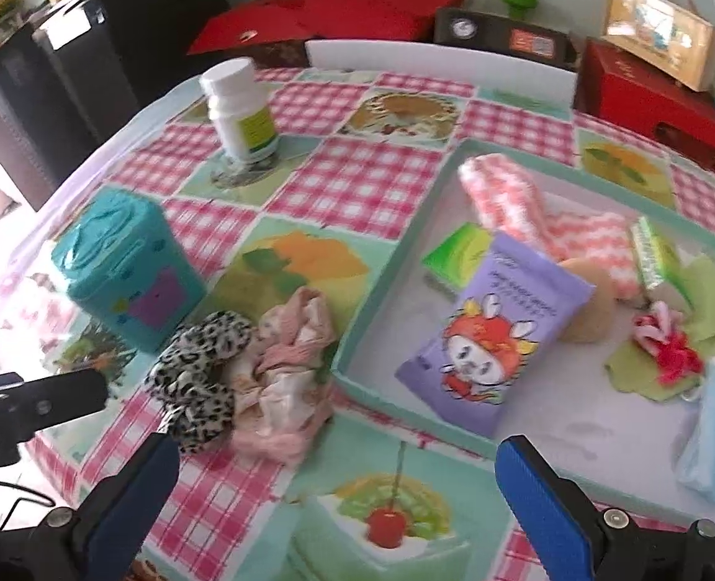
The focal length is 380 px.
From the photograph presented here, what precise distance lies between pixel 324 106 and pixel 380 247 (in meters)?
0.24

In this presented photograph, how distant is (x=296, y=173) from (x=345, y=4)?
0.34 meters

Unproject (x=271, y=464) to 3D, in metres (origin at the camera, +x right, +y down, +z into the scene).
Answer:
(-0.046, 0.093, 0.185)

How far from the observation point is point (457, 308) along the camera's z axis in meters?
0.19

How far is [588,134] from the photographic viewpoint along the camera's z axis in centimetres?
34.1

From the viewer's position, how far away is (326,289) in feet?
0.82

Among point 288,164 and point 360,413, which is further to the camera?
point 288,164

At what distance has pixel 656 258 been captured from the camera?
0.624 feet

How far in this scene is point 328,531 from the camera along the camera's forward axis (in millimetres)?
160

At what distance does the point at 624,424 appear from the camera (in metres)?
0.17

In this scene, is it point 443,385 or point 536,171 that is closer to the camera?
point 443,385

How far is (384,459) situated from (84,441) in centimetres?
20.0

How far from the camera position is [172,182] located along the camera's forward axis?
0.36m

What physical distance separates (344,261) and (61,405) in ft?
0.65

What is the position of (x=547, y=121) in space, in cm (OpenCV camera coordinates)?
(21.1, -19.0, 35.7)

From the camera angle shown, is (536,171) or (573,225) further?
(536,171)

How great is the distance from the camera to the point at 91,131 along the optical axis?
0.65 m

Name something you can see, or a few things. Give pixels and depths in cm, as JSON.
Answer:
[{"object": "white bottle", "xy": [243, 113], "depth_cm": 31.4}, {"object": "pink striped cloth", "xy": [532, 209], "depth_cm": 21.7}, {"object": "purple packet", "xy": [491, 327], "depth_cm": 18.3}]
